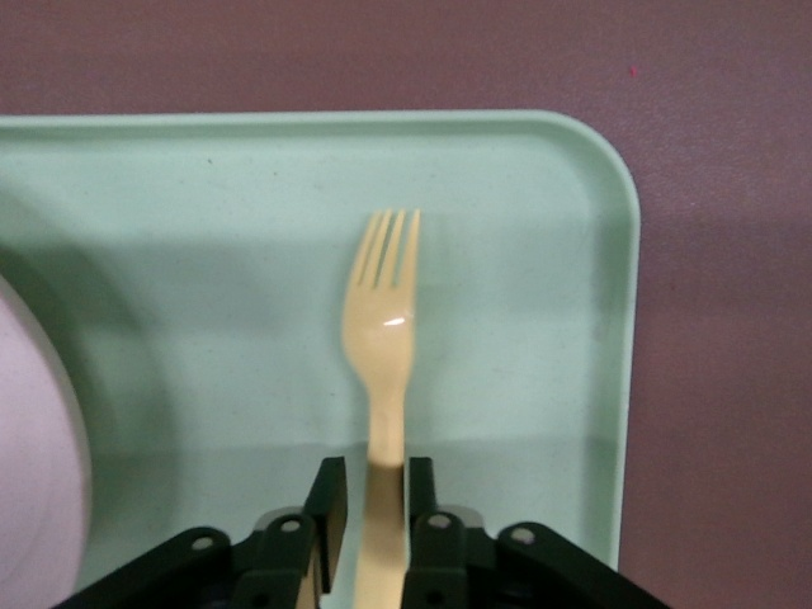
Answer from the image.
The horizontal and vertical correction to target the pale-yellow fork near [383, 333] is zero centimetres right and five centimetres up.
